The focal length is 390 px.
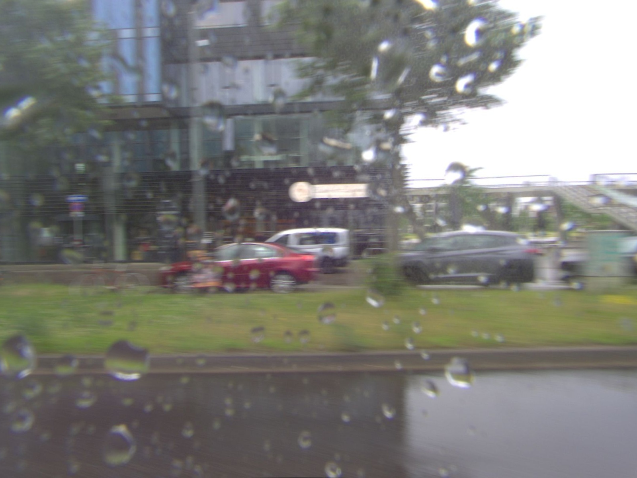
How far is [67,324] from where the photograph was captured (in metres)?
6.02

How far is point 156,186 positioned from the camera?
71.4 feet

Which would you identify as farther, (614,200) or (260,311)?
(614,200)

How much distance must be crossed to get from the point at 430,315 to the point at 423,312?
0.30m

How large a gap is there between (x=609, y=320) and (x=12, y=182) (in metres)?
29.1

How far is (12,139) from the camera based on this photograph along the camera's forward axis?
8173mm

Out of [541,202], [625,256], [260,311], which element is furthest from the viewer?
[541,202]

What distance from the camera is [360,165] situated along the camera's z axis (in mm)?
25174

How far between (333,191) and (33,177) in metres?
17.6

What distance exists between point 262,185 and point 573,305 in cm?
1726

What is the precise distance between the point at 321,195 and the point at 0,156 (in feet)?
63.3

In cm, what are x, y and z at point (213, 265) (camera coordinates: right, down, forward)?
(-248, 60, 913)

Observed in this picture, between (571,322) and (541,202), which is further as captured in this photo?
(541,202)

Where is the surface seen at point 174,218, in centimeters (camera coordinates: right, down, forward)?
(-797, -110, 2133)

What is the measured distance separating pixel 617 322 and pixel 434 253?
4.81 meters

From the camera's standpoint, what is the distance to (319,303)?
796 centimetres

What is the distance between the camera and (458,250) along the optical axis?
10727 mm

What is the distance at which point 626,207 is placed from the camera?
1163 inches

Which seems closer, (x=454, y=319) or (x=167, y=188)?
(x=454, y=319)

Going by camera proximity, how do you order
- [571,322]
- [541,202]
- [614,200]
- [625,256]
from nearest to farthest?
[571,322] < [625,256] < [541,202] < [614,200]

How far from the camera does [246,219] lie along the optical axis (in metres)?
31.6

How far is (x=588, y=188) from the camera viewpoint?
42941 millimetres

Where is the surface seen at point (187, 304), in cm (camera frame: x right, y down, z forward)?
(-265, 126, 775)
